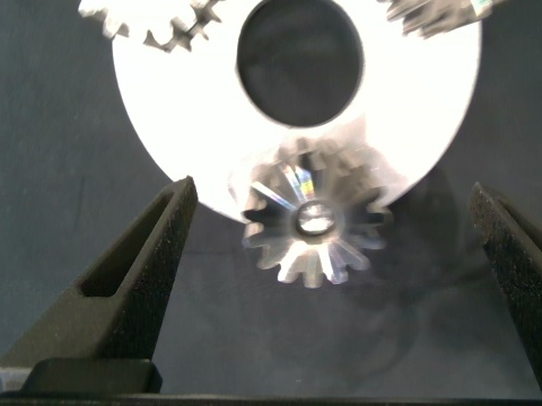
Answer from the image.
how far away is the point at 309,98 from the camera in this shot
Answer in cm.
15.0 centimetres
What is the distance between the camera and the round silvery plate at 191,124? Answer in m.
0.148 metres
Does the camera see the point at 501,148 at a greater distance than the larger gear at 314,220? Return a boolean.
True
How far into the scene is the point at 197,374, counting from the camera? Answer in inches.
7.6 inches
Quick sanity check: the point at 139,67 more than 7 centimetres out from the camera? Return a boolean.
True
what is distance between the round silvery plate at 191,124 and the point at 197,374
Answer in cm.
12.8 centimetres
